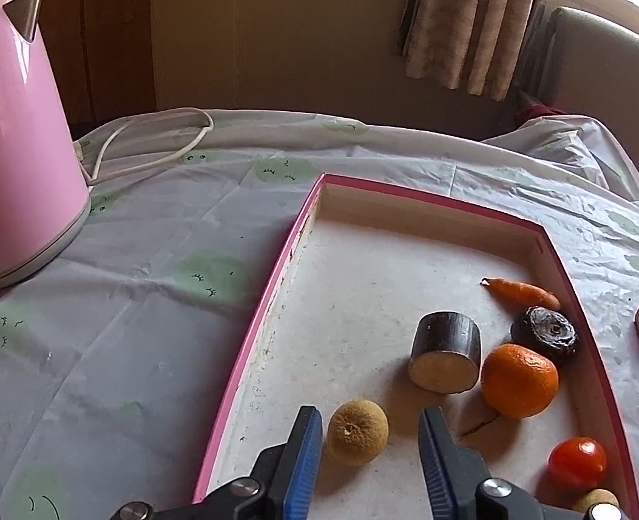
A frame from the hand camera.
In this image, the depth of pixel column 357, row 468 is roughly 0.14 metres.
Pixel column 143, row 70 is at a depth of 1.33 metres.
Measured in 3D, the distance from pixel column 348, row 280 to pixel column 413, row 168 is 0.18 metres.
